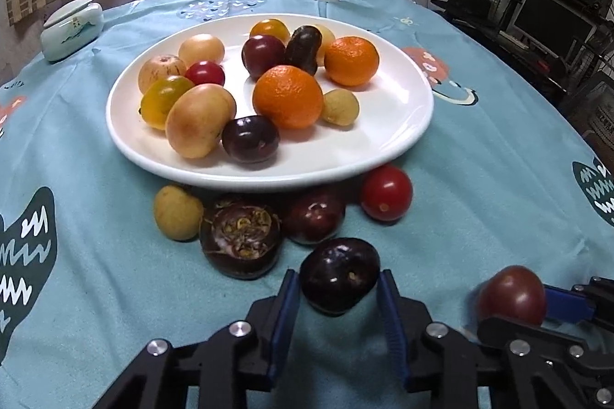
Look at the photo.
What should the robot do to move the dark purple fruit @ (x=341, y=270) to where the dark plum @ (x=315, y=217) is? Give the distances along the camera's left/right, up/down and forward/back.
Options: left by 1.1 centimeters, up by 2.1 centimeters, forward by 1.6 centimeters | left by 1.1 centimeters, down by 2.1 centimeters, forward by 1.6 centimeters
left by 1.1 centimeters, up by 2.1 centimeters, forward by 1.6 centimeters
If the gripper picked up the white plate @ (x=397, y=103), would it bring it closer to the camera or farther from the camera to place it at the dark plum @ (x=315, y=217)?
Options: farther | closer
closer
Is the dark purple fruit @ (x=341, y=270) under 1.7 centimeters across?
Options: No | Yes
No
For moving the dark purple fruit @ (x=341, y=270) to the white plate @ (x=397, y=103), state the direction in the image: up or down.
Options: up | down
up
